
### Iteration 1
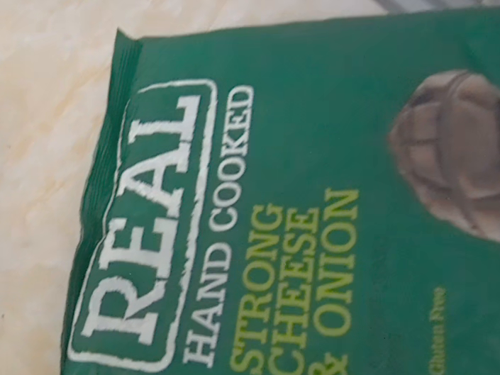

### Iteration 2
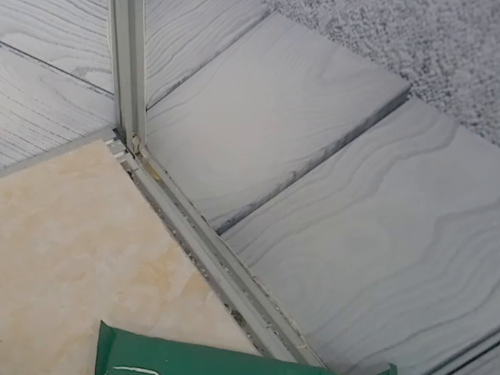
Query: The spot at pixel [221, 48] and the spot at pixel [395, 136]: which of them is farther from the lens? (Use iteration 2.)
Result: the spot at pixel [221, 48]
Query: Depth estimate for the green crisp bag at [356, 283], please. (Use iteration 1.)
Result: 189 mm or so.

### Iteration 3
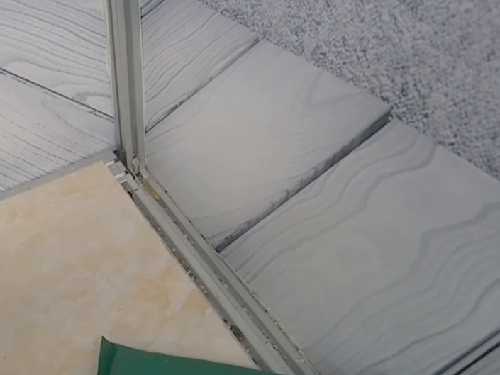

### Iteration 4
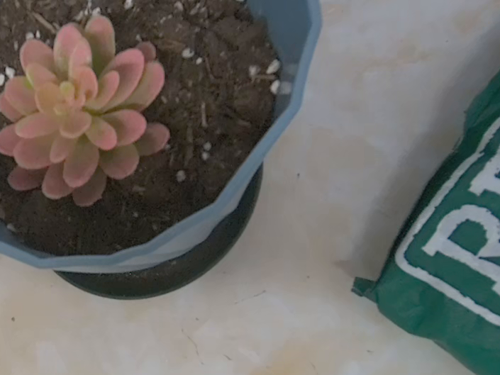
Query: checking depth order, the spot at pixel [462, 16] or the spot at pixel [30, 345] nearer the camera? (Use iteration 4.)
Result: The spot at pixel [30, 345], it seems.
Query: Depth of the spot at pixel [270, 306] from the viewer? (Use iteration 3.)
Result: Around 518 mm.
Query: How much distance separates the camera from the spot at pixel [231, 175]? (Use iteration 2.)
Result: It's 518 mm away.
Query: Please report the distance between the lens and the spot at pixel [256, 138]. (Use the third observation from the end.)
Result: 472 mm from the camera.
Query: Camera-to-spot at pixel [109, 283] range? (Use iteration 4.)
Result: It's roughly 229 mm from the lens.
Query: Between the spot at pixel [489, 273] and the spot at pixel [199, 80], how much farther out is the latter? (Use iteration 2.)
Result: Around 168 mm deeper.
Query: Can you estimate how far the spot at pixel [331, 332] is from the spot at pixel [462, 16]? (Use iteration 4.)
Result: ~154 mm
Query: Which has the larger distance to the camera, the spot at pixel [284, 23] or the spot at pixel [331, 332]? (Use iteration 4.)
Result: The spot at pixel [331, 332], I'd say.
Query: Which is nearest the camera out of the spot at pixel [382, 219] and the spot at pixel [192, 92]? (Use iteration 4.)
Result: That's the spot at pixel [192, 92].
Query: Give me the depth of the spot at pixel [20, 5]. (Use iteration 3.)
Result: Roughly 494 mm.
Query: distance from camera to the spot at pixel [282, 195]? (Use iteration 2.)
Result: Roughly 465 mm from the viewpoint.
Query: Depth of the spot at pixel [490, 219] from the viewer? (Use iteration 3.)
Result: About 334 mm.
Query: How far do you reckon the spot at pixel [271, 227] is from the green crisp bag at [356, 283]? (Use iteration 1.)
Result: Estimated: 35 mm.
